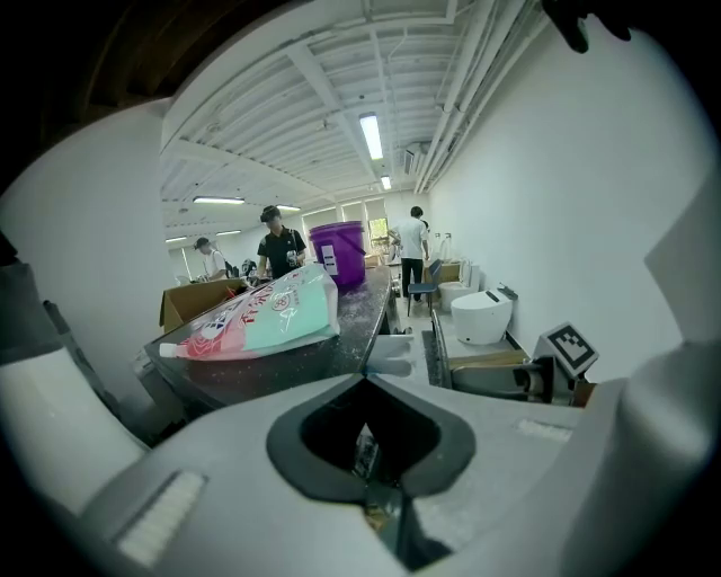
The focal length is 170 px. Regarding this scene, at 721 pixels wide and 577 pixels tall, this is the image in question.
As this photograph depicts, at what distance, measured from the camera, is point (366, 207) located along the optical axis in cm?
447.0

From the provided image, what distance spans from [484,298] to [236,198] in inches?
177.29

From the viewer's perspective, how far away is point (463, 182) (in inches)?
88.85

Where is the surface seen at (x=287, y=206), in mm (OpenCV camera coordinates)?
(-2074, -2281, 4205)

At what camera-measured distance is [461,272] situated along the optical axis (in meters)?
2.42

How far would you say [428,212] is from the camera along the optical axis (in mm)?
4449

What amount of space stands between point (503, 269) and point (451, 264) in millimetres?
995

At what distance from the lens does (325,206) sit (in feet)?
14.46

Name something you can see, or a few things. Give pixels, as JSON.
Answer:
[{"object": "drawer", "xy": [388, 352]}]

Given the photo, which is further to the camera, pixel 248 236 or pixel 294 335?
pixel 248 236

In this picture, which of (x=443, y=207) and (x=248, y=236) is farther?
(x=248, y=236)

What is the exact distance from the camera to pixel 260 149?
6.148ft

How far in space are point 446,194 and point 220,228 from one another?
6.04 metres

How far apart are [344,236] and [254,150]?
2.86 meters

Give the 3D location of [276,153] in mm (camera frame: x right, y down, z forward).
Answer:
(-1392, -2188, 2137)

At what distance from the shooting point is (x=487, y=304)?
1467 millimetres

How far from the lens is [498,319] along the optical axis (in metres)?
1.43

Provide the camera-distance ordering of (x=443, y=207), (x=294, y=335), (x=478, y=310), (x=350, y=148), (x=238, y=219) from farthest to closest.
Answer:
1. (x=238, y=219)
2. (x=443, y=207)
3. (x=350, y=148)
4. (x=478, y=310)
5. (x=294, y=335)
